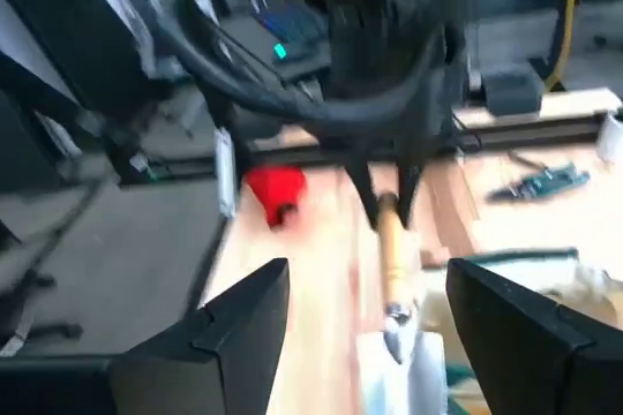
Discarding the one that sits higher in the picture, which of the handle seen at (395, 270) or the shiny metal trowel is kept?

The shiny metal trowel

Compared with the handle, does the shiny metal trowel have more room between it and the photo's bottom edge?

No

